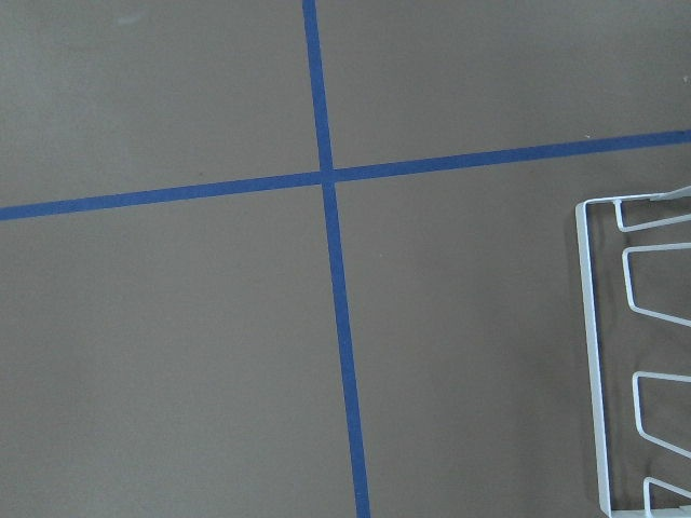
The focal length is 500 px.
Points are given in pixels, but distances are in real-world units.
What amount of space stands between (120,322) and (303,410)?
15.9 centimetres

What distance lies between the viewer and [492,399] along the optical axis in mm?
375

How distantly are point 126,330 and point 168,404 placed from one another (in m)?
0.066

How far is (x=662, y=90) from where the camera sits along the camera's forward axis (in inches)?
14.97

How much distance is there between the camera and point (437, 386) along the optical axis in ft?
1.239

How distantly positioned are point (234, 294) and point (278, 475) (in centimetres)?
14.2

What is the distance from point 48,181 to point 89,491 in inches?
9.68

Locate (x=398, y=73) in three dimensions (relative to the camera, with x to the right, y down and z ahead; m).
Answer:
(0.042, -0.146, 0.391)

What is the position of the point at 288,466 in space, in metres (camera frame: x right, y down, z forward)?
(-0.043, 0.156, 0.380)

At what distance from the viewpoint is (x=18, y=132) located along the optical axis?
15.87 inches

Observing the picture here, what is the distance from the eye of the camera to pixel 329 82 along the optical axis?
0.393m

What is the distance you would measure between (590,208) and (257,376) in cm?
28.3

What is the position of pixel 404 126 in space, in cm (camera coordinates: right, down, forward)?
(4.6, -10.4, 38.8)

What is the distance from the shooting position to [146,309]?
15.42 inches

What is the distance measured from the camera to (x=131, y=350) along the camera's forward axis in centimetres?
39.1

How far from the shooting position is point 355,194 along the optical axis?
0.388 meters

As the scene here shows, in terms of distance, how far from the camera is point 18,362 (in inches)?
15.54

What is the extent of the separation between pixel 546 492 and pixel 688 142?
0.283m
